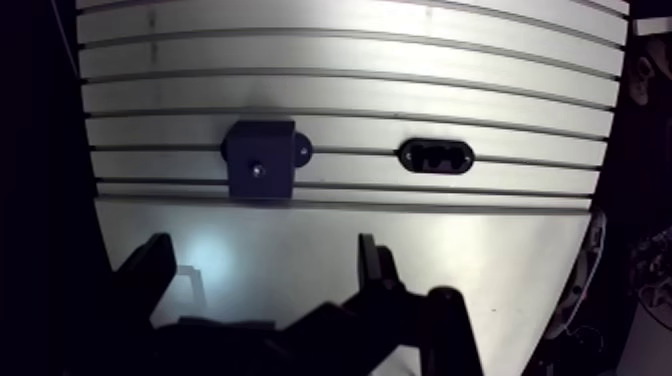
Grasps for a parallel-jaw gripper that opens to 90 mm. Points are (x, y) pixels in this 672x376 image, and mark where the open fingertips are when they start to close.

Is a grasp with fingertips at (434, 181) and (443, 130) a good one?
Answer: Yes

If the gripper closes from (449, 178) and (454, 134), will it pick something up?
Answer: Yes

